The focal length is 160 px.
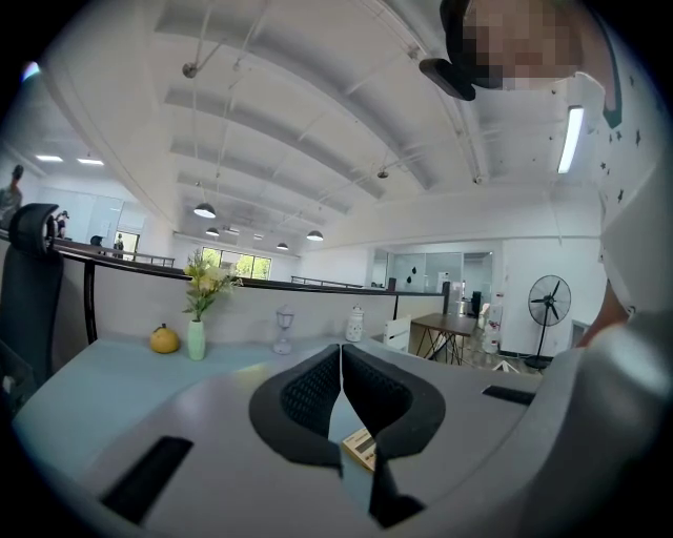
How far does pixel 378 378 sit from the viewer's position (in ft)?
0.232

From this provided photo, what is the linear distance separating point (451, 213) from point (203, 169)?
605.6cm

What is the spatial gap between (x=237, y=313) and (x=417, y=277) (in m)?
5.208

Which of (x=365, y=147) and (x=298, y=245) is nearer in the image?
(x=365, y=147)

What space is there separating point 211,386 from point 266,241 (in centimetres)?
552.1

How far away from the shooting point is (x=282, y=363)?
1.565 ft

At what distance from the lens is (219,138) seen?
2226 mm

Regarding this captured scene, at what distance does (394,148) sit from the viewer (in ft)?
8.015

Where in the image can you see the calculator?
[361, 450]

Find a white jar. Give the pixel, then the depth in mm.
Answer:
[353, 324], 782 mm

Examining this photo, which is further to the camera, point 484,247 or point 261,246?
point 261,246

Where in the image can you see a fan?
(548, 303)

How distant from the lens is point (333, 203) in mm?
4930

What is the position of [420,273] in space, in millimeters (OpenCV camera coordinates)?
(2634, 221, 4787)

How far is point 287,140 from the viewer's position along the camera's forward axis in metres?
2.510

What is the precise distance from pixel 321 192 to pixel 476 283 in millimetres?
5330

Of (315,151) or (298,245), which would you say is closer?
(315,151)

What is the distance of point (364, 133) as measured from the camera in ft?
7.682

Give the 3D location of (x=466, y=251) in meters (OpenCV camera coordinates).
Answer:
(3.669, -0.439, 3.825)

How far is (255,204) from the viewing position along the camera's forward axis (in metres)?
4.448
